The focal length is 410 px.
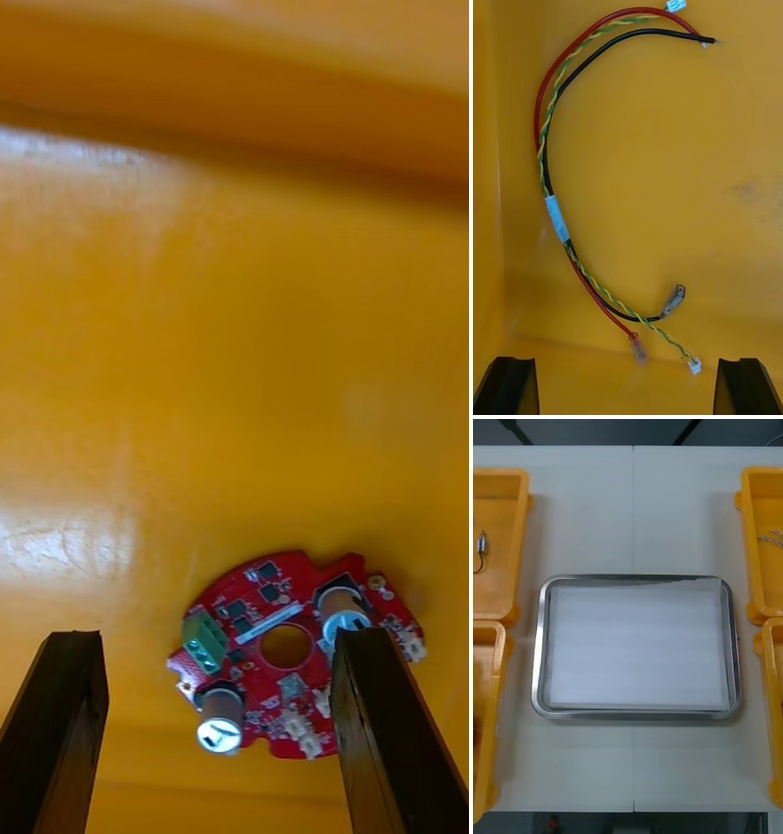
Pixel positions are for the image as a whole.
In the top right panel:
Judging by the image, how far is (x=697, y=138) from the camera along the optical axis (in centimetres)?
15.5

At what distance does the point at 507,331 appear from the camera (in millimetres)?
219

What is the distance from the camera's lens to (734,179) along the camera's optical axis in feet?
0.531

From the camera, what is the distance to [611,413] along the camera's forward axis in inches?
7.79

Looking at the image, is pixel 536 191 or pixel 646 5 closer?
pixel 646 5

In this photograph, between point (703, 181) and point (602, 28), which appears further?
point (703, 181)

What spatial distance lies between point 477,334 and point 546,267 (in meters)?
0.043

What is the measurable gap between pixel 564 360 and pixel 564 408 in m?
0.025

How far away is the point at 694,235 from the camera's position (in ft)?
0.583

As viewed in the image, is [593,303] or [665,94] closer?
[665,94]

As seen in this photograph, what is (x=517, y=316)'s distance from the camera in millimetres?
217

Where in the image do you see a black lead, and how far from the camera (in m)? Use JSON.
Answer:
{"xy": [607, 45], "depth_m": 0.141}

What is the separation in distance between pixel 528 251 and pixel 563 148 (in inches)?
2.27

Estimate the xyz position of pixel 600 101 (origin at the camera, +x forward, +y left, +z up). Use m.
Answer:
(0.152, 0.011, 0.041)

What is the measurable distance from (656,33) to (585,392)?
167 millimetres

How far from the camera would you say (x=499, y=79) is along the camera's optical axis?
0.153 meters

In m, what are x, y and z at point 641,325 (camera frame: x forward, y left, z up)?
(0.210, -0.007, -0.059)

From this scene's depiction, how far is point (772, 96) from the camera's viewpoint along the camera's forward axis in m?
0.143
